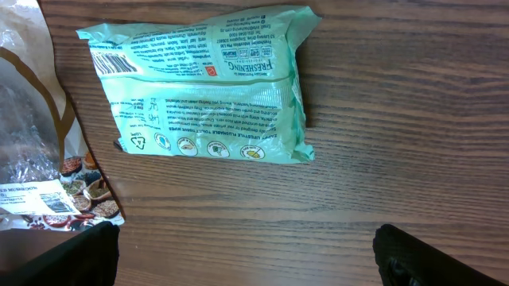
Input: In this image, is the packet less than 12 cm from the tips of the fingers? Answer yes or no.
Output: Yes.
Input: How far apart sideways are the gripper tips and the white barcode label, and in what direction? Answer in a sentence.
Output: It's 15.3 cm to the left.
Input: The white barcode label: how far in front of the fingers, along the direction the hand points? Answer in a sentence.
Output: The white barcode label is 8.1 cm ahead.
